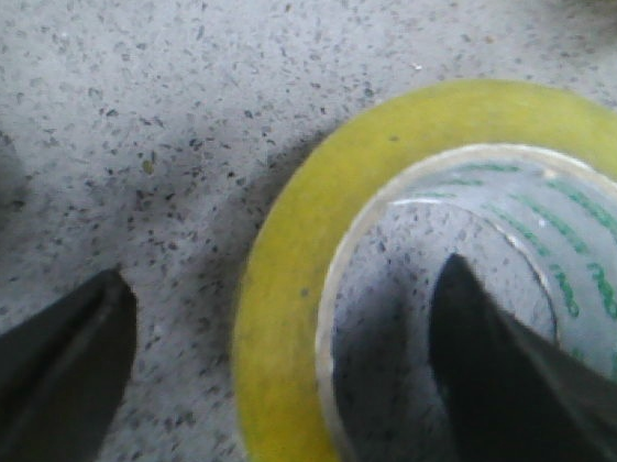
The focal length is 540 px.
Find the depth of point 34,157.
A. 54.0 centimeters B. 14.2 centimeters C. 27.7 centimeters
B. 14.2 centimeters
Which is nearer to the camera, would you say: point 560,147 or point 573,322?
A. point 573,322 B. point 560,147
B. point 560,147
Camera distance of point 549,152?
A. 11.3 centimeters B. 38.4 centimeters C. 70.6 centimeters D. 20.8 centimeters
A. 11.3 centimeters
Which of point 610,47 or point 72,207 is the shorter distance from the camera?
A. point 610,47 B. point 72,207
B. point 72,207
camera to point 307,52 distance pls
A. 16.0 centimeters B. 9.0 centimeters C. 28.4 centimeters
A. 16.0 centimeters
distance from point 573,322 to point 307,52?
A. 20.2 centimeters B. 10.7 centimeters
B. 10.7 centimeters
